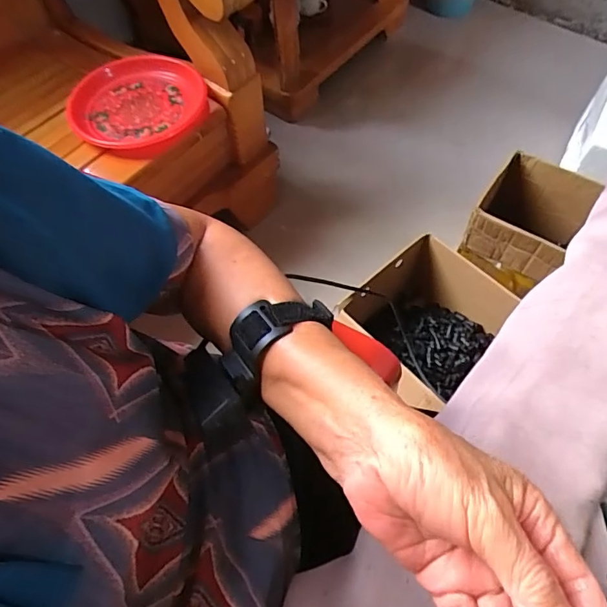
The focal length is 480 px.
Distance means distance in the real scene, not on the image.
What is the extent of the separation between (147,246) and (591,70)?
1485mm

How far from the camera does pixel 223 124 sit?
32.89 inches

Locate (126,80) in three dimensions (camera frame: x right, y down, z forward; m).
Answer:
(-0.317, -0.400, 0.855)

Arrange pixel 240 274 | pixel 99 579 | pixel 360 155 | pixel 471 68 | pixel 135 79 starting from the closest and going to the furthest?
pixel 99 579
pixel 240 274
pixel 135 79
pixel 360 155
pixel 471 68

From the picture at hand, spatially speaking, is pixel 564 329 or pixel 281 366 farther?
pixel 564 329

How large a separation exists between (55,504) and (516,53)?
1.613 m

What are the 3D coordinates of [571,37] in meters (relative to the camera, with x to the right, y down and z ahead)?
(0.782, -0.776, 1.388)

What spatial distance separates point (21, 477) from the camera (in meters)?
0.204

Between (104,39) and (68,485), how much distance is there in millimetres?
1033

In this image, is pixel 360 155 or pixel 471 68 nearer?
pixel 360 155

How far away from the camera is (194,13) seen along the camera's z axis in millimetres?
754

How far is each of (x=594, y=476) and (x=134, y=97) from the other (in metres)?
0.857

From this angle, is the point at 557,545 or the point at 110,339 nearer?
the point at 557,545

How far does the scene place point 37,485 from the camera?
20.9 centimetres

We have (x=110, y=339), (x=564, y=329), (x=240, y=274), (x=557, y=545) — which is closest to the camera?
(x=557, y=545)

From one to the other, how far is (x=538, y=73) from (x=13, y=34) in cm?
131.7

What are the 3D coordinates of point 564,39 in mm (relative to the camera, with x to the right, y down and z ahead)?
(764, -771, 1392)

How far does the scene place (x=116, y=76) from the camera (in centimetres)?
85.9

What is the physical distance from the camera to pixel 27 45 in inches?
36.05

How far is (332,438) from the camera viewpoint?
248 millimetres

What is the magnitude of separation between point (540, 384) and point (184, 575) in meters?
0.285

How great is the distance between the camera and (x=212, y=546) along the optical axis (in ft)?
0.951

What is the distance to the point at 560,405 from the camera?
356mm
